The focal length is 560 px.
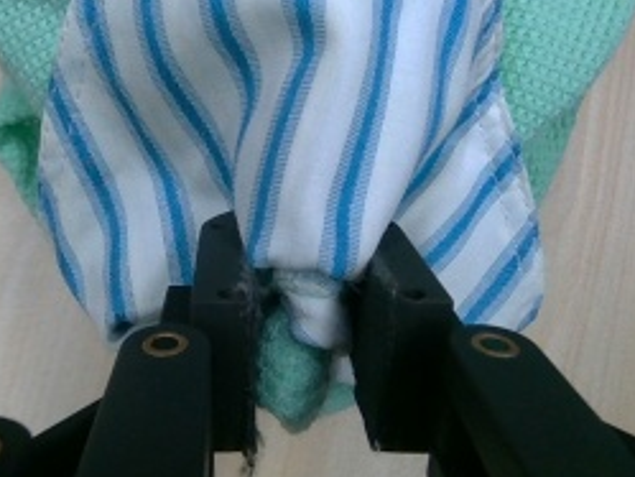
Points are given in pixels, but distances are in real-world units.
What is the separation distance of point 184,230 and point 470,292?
0.172 feet

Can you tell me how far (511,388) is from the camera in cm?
6.7

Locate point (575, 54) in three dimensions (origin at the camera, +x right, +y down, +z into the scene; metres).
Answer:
(0.047, -0.034, 0.107)

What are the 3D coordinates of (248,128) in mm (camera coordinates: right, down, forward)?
(-11, -17, 86)

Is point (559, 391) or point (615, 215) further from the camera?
point (615, 215)

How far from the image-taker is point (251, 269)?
86 mm

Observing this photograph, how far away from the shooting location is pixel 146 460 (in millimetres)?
51

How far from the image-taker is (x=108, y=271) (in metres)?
0.101

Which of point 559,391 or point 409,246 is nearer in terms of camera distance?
point 559,391

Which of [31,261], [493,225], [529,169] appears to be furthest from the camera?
[31,261]

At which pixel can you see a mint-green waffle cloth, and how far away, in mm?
[564,16], 105 mm

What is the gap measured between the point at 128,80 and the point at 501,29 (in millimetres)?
64

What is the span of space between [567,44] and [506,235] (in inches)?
1.47

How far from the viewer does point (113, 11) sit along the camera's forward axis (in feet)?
0.286

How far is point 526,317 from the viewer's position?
0.352 feet

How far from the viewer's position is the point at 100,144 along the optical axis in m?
0.098

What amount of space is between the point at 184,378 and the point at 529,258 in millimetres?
67

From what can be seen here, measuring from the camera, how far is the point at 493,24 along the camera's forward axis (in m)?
0.094
